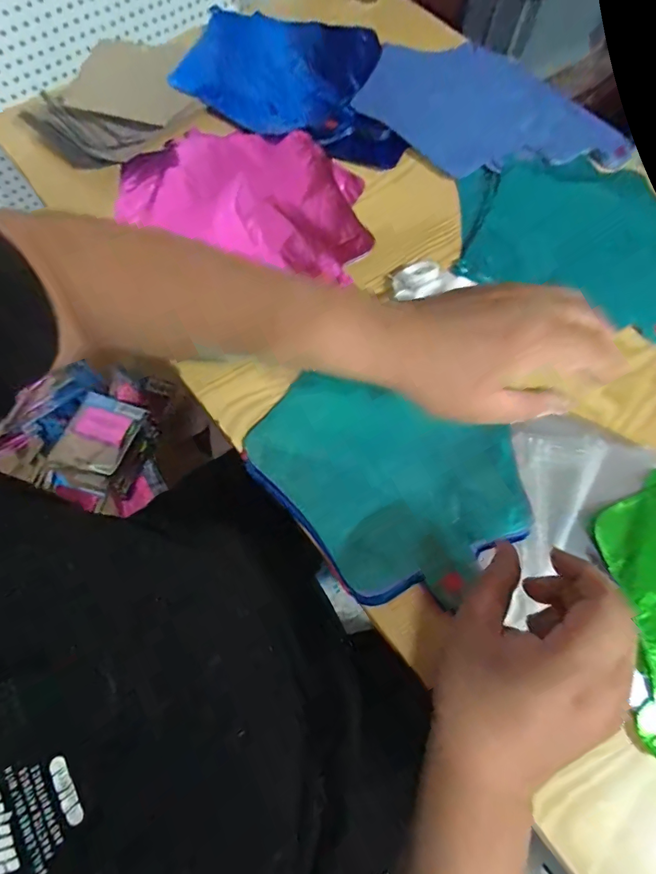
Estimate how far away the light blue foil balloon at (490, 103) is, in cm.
54.1
